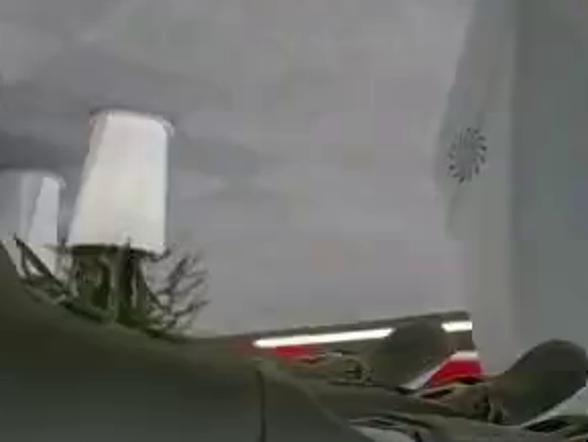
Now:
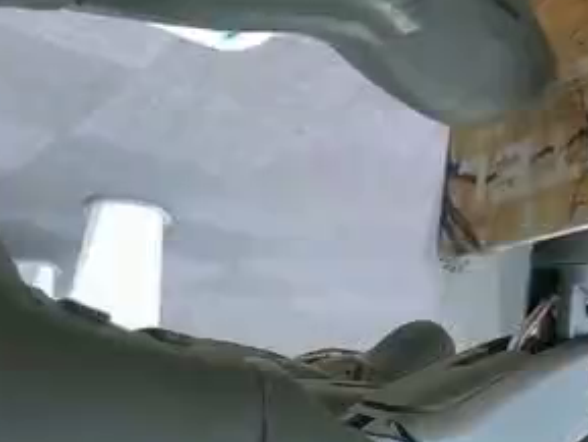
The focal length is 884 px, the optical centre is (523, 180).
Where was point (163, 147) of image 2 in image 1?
[171, 58]
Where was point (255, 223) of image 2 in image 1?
[262, 137]
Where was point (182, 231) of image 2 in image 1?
[188, 145]
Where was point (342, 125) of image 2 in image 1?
[352, 38]
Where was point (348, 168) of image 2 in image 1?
[357, 82]
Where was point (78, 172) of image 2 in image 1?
[84, 83]
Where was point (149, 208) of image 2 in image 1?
[155, 122]
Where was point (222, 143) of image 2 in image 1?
[231, 55]
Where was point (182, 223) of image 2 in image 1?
[188, 137]
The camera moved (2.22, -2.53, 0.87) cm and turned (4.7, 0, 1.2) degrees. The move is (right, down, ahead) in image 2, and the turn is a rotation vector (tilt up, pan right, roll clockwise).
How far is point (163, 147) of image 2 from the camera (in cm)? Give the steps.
Same point in image 1: (171, 58)
Lens distortion: small
Without the rotation = (171, 58) rotated by (-4.7, 0, -1.2) degrees = (172, 139)
Disparity in x = 172 − 163 = 9 px, too small to triangulate
Estimated depth ≈ 243.9 cm
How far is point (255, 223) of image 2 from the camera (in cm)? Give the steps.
Same point in image 1: (262, 137)
Lens distortion: small
Without the rotation = (262, 137) rotated by (-4.7, 0, -1.2) degrees = (262, 215)
Disparity in y = 215 − 223 = -8 px, too small to triangulate
Estimated depth ≈ 305.2 cm
